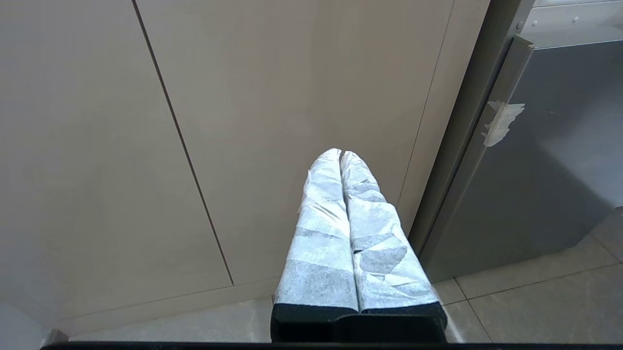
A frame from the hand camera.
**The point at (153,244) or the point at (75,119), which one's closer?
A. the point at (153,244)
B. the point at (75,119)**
B.

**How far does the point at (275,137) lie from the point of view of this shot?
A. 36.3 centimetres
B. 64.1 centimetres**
B.

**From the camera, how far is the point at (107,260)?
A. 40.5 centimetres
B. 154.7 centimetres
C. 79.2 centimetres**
C.

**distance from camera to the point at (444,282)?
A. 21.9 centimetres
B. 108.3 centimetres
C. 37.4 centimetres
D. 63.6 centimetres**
B.

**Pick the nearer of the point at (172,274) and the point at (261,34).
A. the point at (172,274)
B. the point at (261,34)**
B.

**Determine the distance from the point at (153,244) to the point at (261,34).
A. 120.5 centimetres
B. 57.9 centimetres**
B.

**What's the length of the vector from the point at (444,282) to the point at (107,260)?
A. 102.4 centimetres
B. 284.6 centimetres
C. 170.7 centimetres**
A.

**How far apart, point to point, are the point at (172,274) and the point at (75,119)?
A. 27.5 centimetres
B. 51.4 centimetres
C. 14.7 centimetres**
B.

